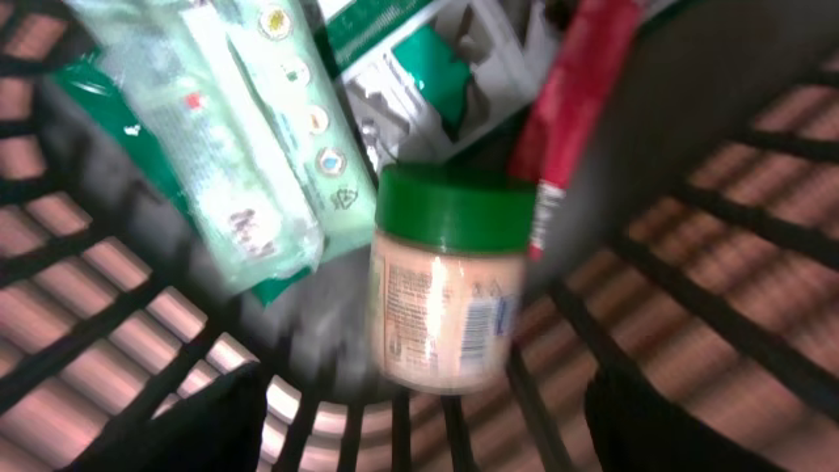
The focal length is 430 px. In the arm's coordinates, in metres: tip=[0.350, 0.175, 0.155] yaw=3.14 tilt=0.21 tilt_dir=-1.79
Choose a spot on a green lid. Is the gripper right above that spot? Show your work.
Green lid: pixel (459, 210)
Where the gripper would land: (412, 282)
Offset right in the image ≈ 0.017 m
Offset up in the image ≈ 0.028 m
Image right, in the arm's axes = (cos(yaw), sin(yaw)) = (cos(3.14), sin(3.14)) = (-1.000, 0.002)
Image up, in the arm's axes = (-sin(yaw), cos(yaw)) = (-0.002, -1.000)
Move = offset right × image right + offset up × image up = 0.017 × (-1.000, 0.002) + 0.028 × (-0.002, -1.000) = (-0.017, -0.028) m
Goal = tip + move = (0.350, 0.175) + (-0.017, -0.028) = (0.333, 0.147) m
Length of the move = √((-0.017)² + (-0.028)²) = 0.033 m
Lined up (within 0.02 m)? 0.033 ≥ 0.02, so no
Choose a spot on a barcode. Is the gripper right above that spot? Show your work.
Barcode: pixel (481, 307)
Where the gripper would land: (412, 282)
Offset right in the image ≈ 0.027 m
Offset up in the image ≈ -0.010 m
Image right, in the arm's axes = (cos(yaw), sin(yaw)) = (cos(3.14), sin(3.14)) = (-1.000, 0.002)
Image up, in the arm's axes = (-sin(yaw), cos(yaw)) = (-0.002, -1.000)
Move = offset right × image right + offset up × image up = 0.027 × (-1.000, 0.002) + (-0.010) × (-0.002, -1.000) = (-0.027, 0.010) m
Goal = tip + move = (0.350, 0.175) + (-0.027, 0.010) = (0.323, 0.185) m
Length of the move = √((-0.027)² + 0.010²) = 0.029 m
Lined up (within 0.02 m)? 0.029 ≥ 0.02, so no
